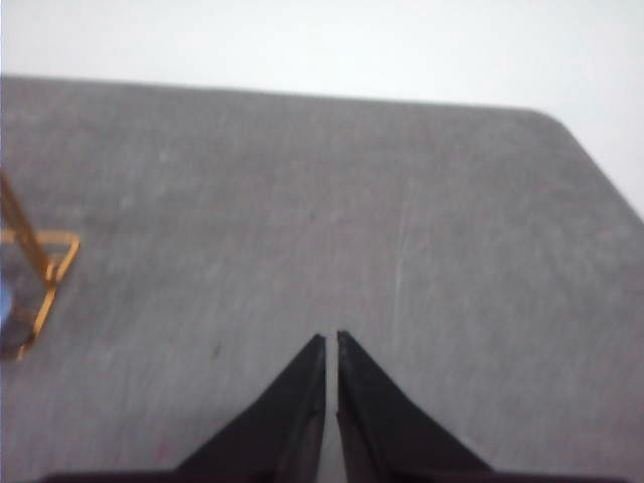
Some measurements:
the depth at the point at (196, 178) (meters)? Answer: About 0.498 meters
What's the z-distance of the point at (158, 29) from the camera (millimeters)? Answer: About 613 millimeters
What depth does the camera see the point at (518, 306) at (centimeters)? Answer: About 40.2 centimeters
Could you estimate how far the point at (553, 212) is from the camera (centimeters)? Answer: About 51.3 centimeters
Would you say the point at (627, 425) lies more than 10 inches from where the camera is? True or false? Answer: True
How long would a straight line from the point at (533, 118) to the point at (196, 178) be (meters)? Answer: About 0.511 meters
